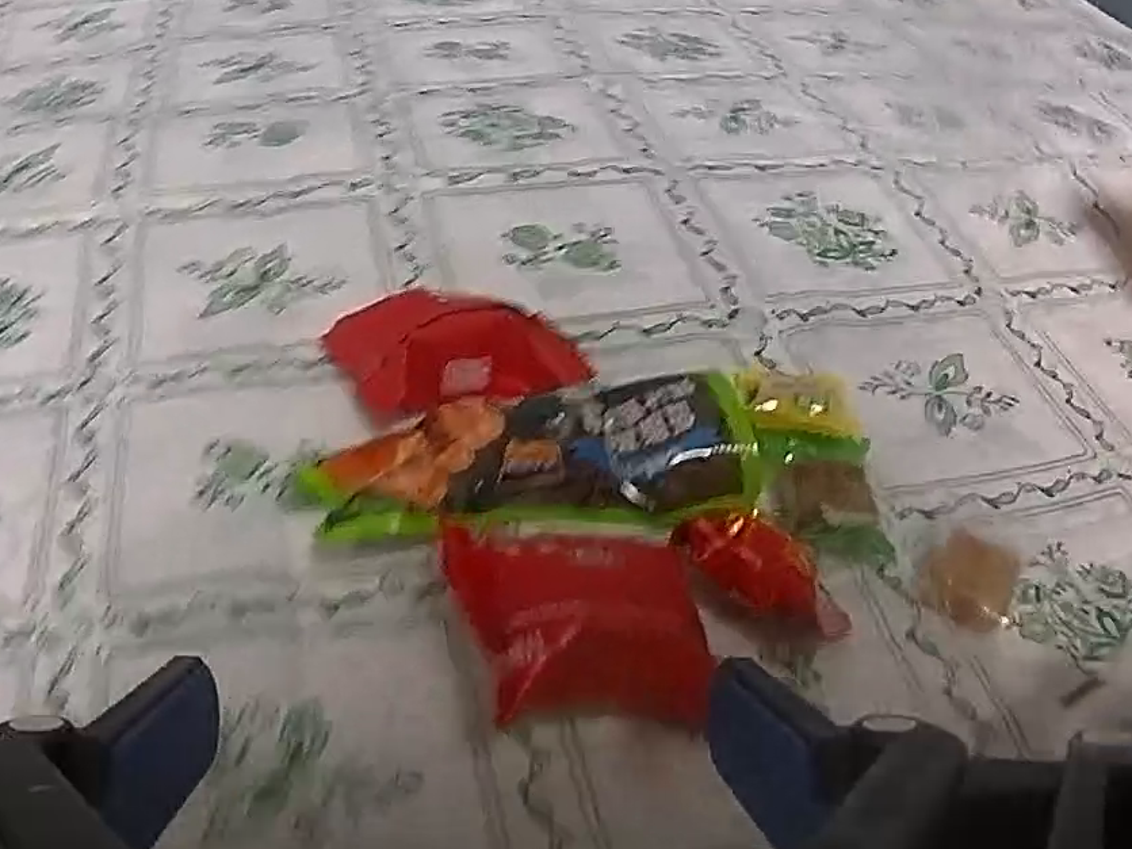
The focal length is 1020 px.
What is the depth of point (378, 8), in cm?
50.0
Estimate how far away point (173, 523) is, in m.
0.247
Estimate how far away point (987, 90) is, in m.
0.451
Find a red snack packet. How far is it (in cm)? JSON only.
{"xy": [570, 620], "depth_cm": 19.2}
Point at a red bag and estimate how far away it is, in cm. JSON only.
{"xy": [420, 351], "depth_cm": 26.9}
